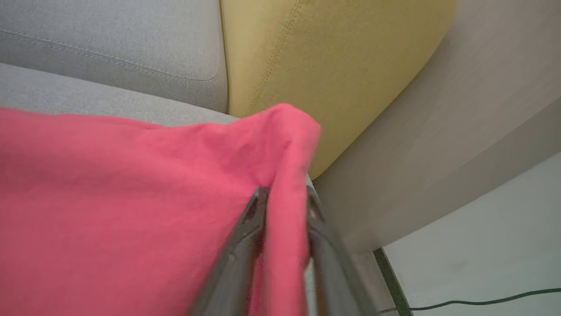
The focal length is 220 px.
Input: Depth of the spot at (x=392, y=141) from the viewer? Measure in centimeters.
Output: about 48.1 cm
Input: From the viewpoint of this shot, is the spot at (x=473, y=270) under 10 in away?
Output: no
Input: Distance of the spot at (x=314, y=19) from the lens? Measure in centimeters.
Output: about 30.8 cm
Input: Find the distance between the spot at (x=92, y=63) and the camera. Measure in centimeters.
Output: about 31.5 cm
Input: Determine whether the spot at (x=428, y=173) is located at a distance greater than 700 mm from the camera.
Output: no
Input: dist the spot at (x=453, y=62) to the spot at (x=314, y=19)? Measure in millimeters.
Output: about 284 mm
